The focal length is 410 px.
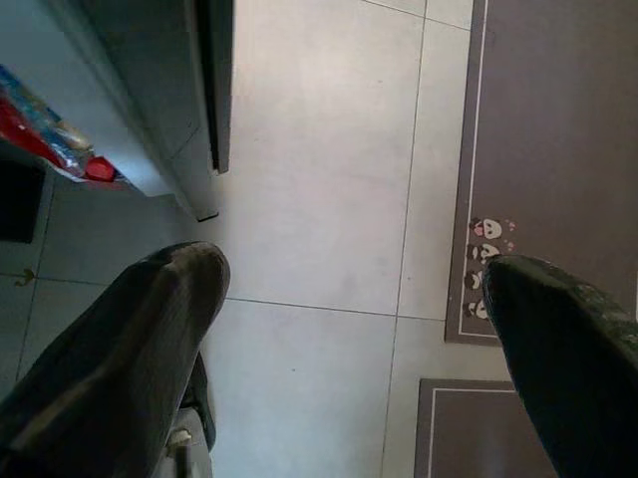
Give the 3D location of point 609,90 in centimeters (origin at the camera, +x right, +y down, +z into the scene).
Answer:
(63.7, -31.7, 88.7)

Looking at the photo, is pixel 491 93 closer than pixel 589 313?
No

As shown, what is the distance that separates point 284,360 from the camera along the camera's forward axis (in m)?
0.693

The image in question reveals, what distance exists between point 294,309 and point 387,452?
0.310 meters

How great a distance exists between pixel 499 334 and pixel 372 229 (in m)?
0.662

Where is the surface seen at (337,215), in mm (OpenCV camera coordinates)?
(33, -34, 742)

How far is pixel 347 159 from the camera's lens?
755 mm

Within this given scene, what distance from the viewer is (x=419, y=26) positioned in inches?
32.68

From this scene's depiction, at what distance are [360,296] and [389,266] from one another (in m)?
0.079

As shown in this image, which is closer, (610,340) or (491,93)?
(610,340)

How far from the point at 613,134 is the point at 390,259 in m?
0.580

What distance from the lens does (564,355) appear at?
7.1 cm

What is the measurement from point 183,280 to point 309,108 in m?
0.717

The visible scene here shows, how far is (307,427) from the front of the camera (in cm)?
69.0

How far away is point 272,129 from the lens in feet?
2.398

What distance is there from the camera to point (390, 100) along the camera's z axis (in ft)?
2.597

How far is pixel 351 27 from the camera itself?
0.793m

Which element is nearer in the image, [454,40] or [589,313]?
[589,313]

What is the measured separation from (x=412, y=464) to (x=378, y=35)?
2.697ft

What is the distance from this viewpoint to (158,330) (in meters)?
0.066

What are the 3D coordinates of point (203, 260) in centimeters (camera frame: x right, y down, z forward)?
(-2.6, 0.6, 9.0)
